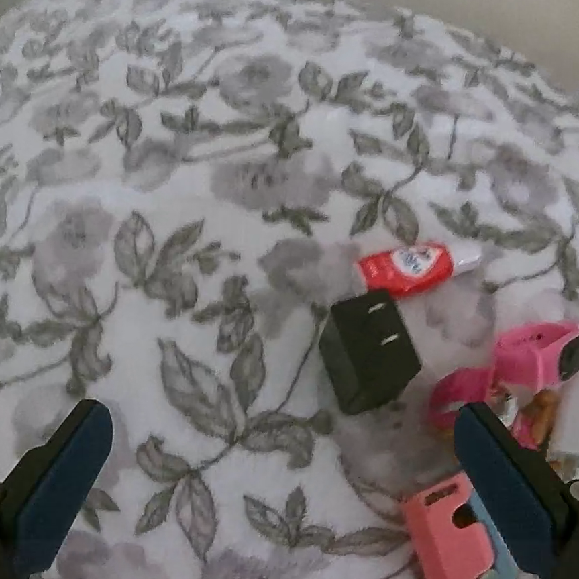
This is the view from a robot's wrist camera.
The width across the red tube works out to 24 millimetres.
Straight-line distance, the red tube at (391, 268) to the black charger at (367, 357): 66 millimetres.
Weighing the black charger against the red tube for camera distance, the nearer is the black charger.
